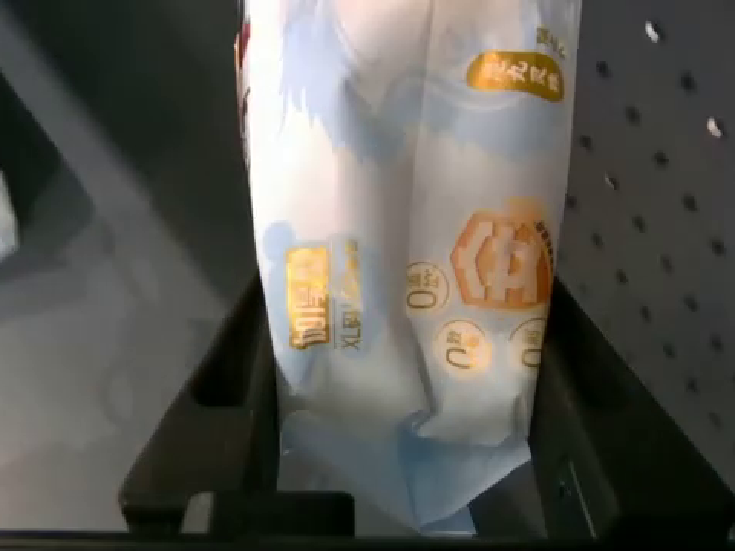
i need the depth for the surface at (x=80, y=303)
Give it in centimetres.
21.5
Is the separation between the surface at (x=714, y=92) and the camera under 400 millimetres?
yes
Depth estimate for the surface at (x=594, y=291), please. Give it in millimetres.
294
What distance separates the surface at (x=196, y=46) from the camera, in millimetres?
280
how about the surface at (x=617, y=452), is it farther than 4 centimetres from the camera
yes
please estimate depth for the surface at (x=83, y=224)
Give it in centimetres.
22.6
